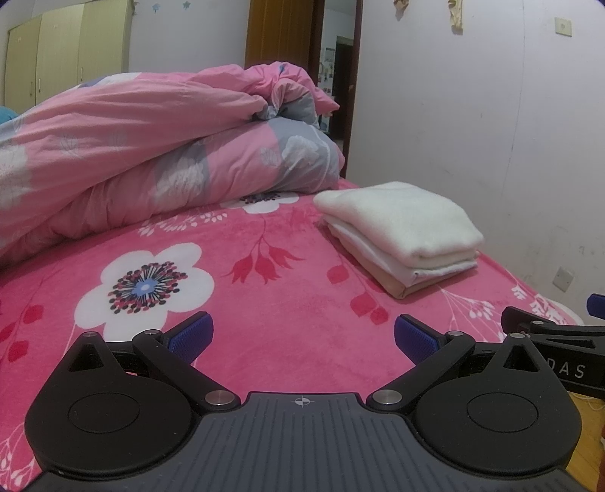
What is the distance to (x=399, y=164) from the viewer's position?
1.57 m

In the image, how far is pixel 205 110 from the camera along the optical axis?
54.8cm

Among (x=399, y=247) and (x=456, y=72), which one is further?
(x=456, y=72)

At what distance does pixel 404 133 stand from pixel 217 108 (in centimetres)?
124.1

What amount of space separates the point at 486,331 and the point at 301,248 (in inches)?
14.48

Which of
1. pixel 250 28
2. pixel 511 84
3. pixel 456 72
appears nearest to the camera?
pixel 511 84

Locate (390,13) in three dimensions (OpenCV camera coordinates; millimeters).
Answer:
(531, -1469, 1259)

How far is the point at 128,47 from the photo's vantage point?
1.42 m

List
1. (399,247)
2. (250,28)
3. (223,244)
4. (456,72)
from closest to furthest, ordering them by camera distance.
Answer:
(399,247) → (223,244) → (456,72) → (250,28)

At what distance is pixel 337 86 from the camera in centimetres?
411.8

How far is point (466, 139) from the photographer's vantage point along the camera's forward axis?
1128 millimetres

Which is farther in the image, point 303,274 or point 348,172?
point 348,172

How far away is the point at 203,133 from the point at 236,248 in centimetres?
30.6

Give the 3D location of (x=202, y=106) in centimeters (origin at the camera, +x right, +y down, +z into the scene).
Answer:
(-22.3, -31.2, 53.6)

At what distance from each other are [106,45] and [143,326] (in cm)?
203.7

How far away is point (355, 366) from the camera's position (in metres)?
0.32

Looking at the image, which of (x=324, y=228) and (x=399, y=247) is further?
(x=324, y=228)

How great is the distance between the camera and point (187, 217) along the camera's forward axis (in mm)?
612

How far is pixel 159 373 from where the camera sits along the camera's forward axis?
70mm

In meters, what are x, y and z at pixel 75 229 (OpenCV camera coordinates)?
(-0.505, -0.042, 0.472)

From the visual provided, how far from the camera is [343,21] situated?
2.25m

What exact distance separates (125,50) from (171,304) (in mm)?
2073

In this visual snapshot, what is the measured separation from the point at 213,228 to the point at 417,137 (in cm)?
128.9
